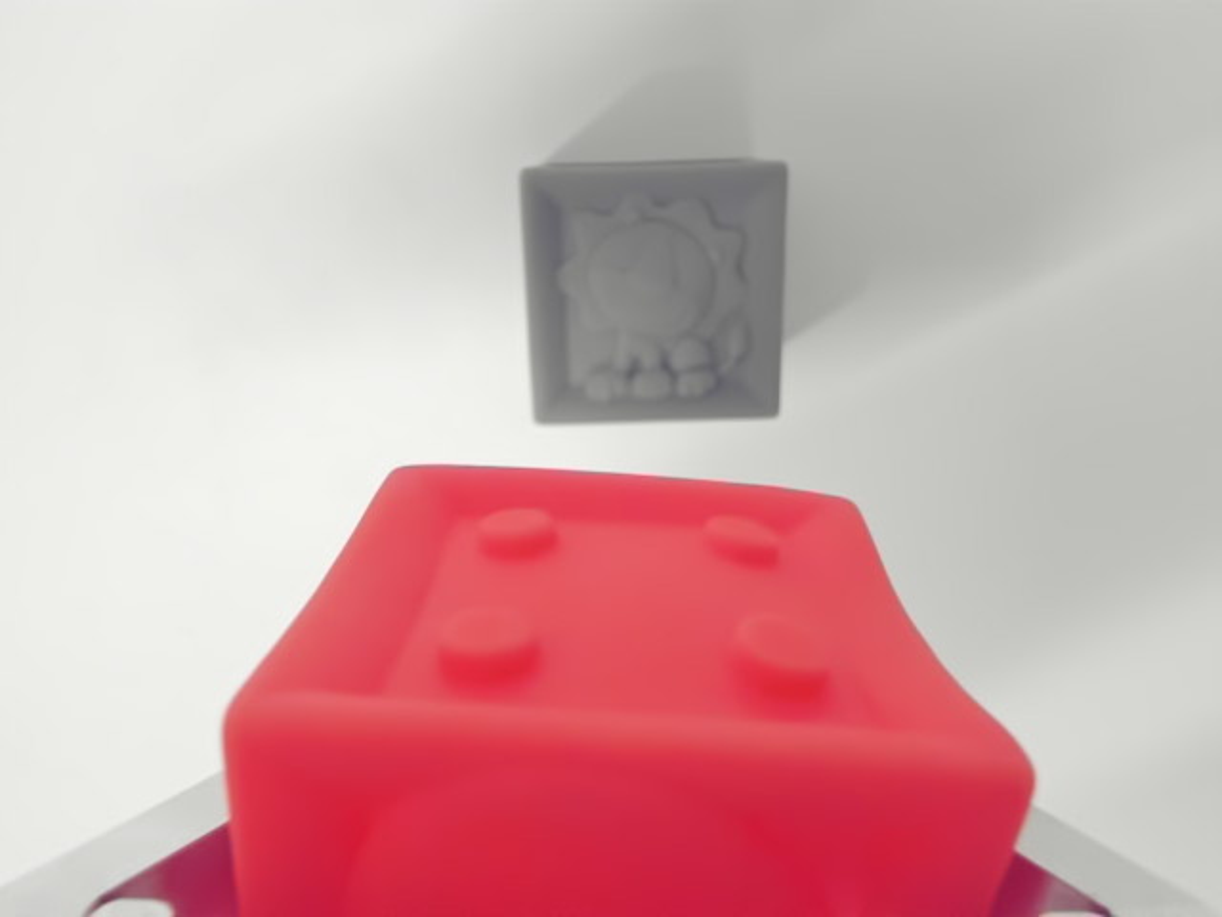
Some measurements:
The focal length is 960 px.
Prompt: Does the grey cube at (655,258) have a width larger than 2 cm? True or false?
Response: true

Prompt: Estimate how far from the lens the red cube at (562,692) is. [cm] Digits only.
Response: 7.0

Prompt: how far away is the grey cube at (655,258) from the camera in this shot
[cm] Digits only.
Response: 20.1

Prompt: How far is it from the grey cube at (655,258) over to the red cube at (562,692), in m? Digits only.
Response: 0.144

